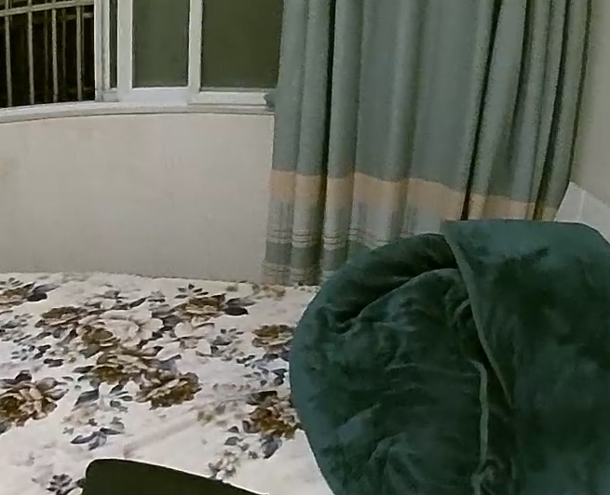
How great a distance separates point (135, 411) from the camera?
1.050 m

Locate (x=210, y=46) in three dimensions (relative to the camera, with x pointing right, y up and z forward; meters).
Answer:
(-0.280, 0.638, 1.702)

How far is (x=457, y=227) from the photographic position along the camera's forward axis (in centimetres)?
117.5

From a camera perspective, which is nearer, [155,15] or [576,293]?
[576,293]

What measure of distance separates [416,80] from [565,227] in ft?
2.105

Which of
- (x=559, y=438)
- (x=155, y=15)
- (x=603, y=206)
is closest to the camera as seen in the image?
(x=559, y=438)

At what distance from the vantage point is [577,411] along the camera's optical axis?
0.820m

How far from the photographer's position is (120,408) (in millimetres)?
1054

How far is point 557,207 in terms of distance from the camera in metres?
1.581

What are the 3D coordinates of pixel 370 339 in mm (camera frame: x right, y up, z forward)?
(116, -161, 1005)

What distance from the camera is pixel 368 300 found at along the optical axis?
1074 mm

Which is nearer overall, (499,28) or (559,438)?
(559,438)

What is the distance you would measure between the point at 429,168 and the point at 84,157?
41.66 inches

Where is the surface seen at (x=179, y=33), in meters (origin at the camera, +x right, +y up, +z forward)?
(-0.375, 0.691, 1.696)

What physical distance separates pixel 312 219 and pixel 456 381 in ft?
2.745

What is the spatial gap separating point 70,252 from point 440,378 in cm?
136.9

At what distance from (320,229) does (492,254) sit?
0.705 meters

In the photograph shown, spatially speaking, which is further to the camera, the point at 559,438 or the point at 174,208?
the point at 174,208

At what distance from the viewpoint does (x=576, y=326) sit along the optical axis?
2.962 ft

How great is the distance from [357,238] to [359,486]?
0.986m

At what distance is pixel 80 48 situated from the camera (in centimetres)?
179.1

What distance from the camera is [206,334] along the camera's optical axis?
1327 mm

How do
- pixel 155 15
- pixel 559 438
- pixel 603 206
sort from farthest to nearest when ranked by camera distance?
1. pixel 155 15
2. pixel 603 206
3. pixel 559 438
